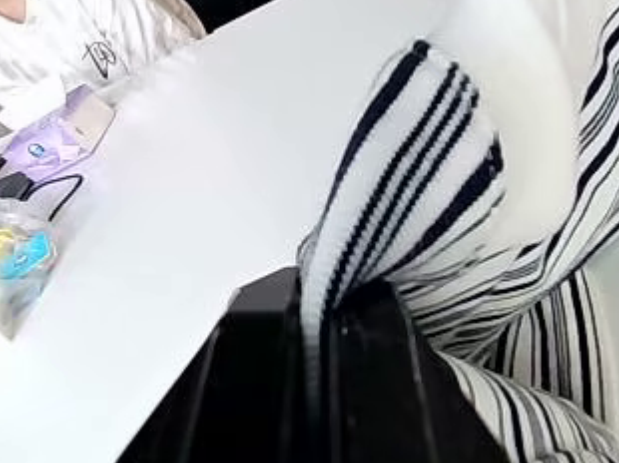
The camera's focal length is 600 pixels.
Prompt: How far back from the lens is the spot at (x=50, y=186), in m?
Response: Roughly 0.864 m

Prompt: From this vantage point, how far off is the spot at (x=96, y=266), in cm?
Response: Roughly 60.6 cm

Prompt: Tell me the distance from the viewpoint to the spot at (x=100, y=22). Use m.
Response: Roughly 1.011 m

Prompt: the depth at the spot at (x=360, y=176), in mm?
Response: Roughly 79 mm

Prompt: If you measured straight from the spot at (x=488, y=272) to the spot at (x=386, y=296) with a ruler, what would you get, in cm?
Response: Roughly 2.8 cm

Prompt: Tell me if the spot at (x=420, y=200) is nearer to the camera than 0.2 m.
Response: Yes

